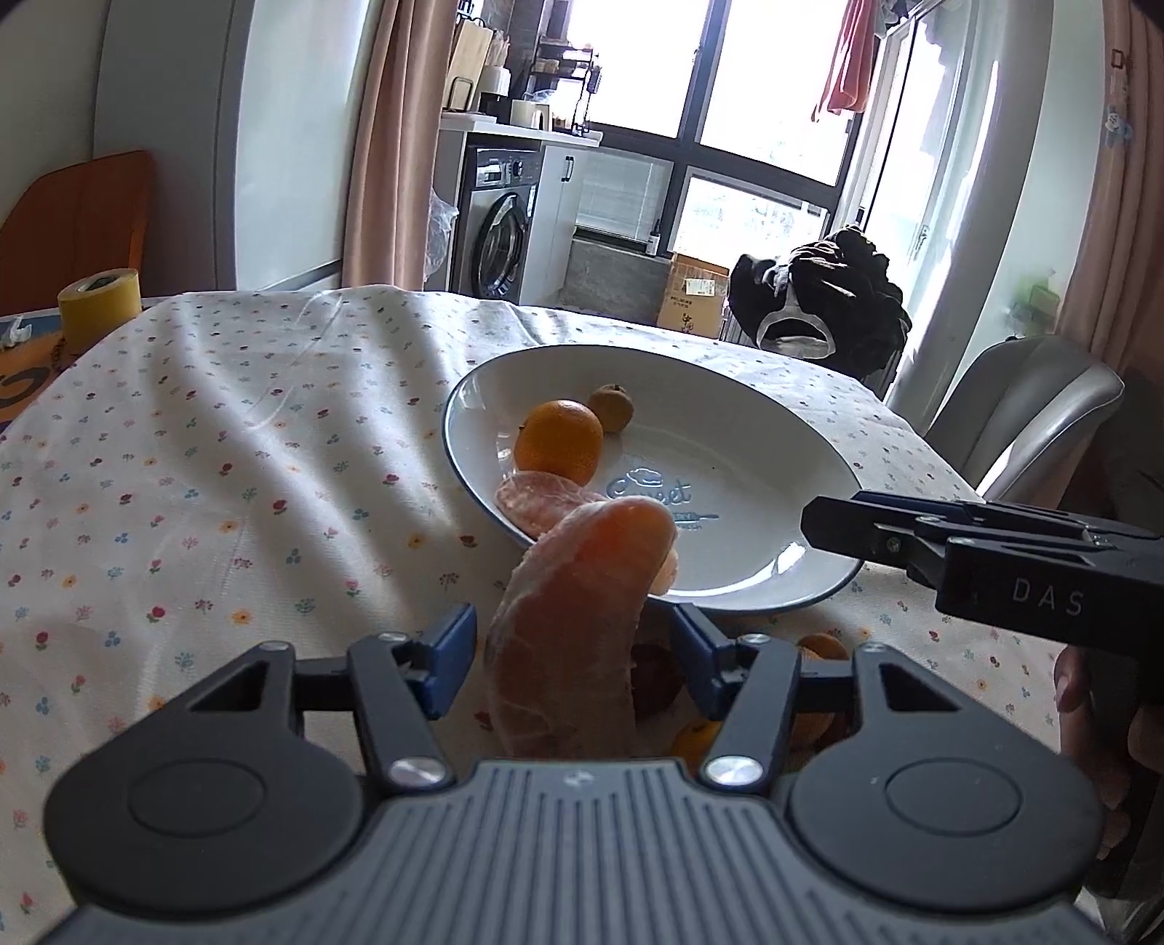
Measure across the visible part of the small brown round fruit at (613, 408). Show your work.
Actual span ≈ 2.6 cm
Endpoints: (599, 387), (625, 427)
Span in pixels = √((625 − 599)² + (427 − 387)²) = 48 px
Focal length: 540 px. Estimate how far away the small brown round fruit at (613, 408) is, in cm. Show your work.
Distance from the camera = focal length × actual span / span in pixels = 540 × 2.6 / 48 = 29.2 cm
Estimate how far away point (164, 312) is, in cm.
34.0
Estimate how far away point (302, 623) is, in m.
0.172
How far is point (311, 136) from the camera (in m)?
0.772
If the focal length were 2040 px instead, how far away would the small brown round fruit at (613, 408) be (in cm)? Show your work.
Distance from the camera = focal length × actual span / span in pixels = 2040 × 2.6 / 48 = 110.5 cm
